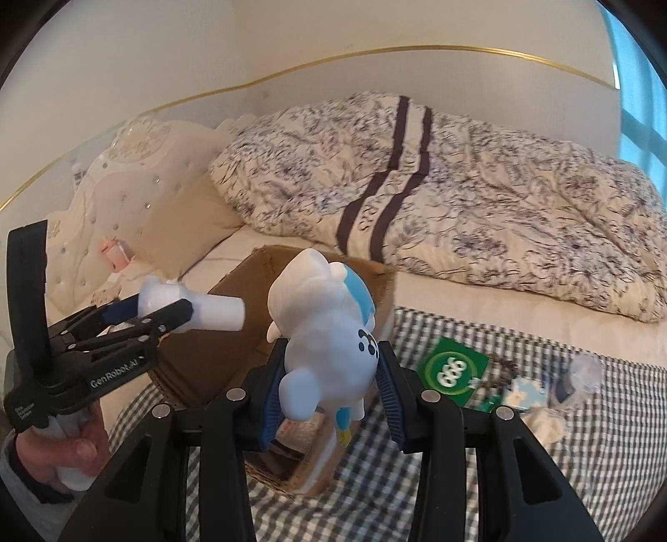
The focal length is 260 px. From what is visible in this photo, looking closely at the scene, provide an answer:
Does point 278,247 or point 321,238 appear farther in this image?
point 321,238

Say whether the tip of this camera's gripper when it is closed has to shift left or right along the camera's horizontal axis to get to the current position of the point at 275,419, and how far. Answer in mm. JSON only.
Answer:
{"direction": "left", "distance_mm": 20}

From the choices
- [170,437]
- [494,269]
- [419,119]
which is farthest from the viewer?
[419,119]

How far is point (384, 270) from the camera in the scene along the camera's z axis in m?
0.320

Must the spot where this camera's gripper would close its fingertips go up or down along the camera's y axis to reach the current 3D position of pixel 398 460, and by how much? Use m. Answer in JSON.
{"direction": "down", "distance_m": 0.186}

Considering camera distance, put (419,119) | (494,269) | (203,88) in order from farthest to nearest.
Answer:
(203,88) > (419,119) > (494,269)

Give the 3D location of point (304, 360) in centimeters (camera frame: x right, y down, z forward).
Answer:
(-1.0, 2.8, 8.7)

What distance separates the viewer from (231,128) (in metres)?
1.215

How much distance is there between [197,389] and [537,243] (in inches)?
26.15

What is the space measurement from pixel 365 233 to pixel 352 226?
0.035 meters

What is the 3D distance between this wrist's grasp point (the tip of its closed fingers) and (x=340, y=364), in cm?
4.1

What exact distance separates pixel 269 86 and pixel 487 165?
1.334 meters

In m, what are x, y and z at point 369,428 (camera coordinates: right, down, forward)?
(0.047, 0.195, 0.295)

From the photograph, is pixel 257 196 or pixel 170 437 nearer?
pixel 170 437

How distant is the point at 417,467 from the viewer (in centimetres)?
23.9

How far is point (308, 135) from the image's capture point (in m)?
0.758

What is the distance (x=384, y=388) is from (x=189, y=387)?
0.337 meters

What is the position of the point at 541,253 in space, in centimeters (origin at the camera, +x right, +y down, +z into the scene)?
(40.7, -5.1, 37.9)

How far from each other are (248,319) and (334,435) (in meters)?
0.260

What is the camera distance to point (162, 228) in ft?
2.508

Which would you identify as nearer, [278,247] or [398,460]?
[398,460]

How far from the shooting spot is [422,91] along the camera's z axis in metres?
0.880

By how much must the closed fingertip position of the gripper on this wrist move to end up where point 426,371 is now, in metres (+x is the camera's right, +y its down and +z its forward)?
(0.106, 0.070, 0.142)

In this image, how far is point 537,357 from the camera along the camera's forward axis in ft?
1.004

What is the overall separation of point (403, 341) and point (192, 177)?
119.5cm

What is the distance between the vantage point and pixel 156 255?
2.352 ft

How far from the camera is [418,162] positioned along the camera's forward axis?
2.225ft
